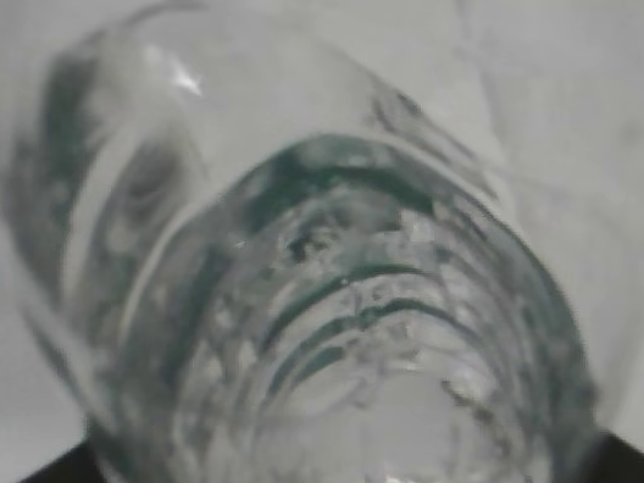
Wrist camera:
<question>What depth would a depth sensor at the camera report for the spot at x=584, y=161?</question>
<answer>0.433 meters</answer>
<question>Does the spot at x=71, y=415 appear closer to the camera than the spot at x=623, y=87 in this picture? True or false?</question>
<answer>true</answer>
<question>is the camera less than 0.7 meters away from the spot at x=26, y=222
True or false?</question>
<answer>true</answer>
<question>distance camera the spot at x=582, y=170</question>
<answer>0.432 meters</answer>
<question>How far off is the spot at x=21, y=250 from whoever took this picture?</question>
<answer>0.339 meters</answer>
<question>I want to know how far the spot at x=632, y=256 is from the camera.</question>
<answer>0.436 meters</answer>
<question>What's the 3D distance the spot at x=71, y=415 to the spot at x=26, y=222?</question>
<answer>0.111 meters</answer>
